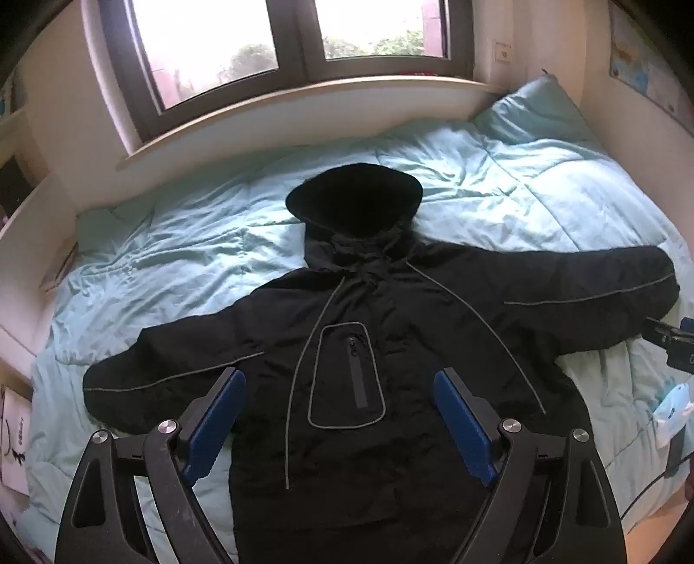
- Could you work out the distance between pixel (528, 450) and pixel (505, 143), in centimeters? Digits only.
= 91.8
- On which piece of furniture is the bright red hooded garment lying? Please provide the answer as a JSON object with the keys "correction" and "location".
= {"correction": "The hooded garment is black, not bright red.", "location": "bed"}
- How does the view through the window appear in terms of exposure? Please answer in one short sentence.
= The view through the window is overexposed, with much of it washed out to white.
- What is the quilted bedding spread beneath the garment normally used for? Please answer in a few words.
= Keeping a sleeper warm
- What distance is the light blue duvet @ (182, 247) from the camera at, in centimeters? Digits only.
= 59.9
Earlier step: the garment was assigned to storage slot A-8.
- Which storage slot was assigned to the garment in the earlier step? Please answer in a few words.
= Storage slot A-8
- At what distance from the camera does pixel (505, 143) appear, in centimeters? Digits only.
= 64.1
